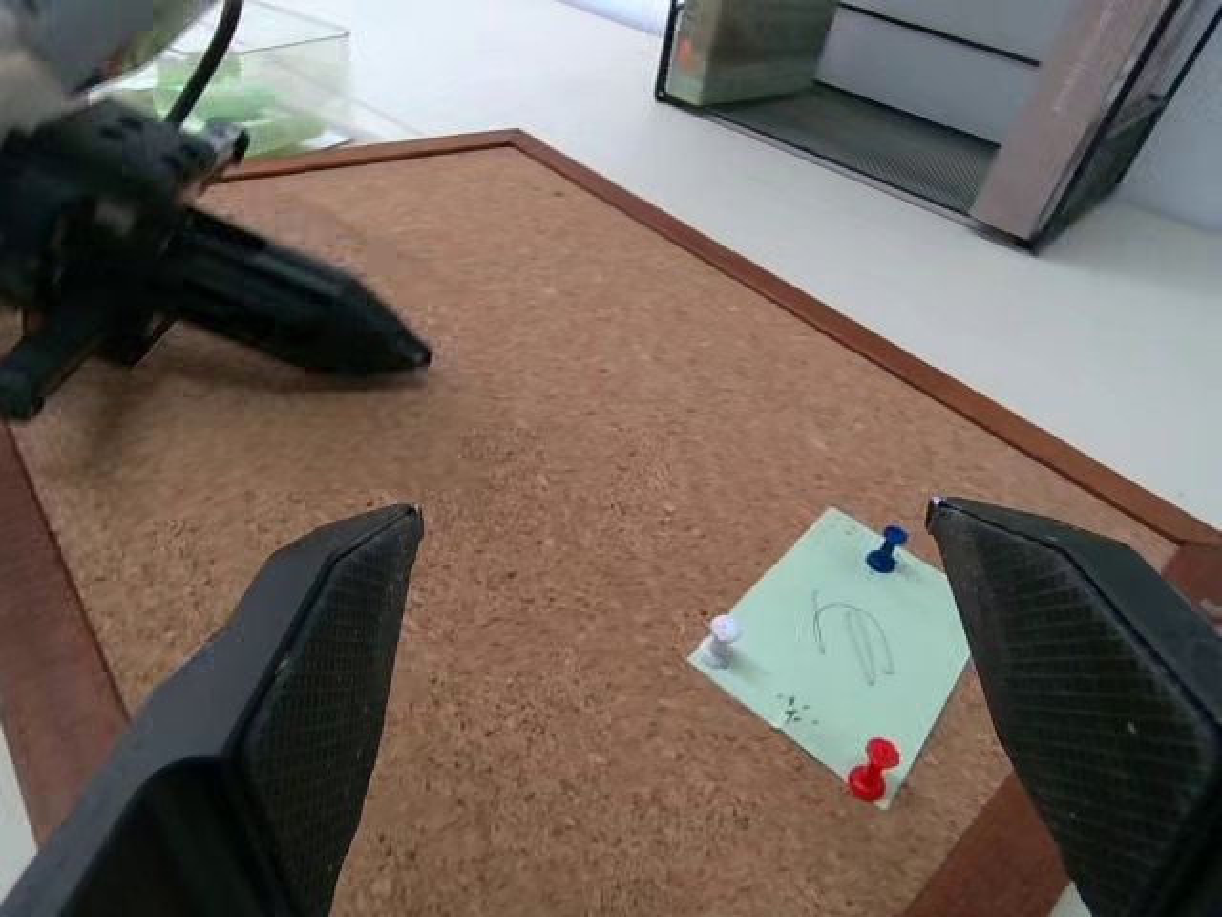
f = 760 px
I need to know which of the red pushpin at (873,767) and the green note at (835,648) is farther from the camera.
the green note
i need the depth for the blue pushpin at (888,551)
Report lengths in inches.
approximately 7.7in
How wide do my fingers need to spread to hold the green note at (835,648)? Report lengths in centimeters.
approximately 5.0cm
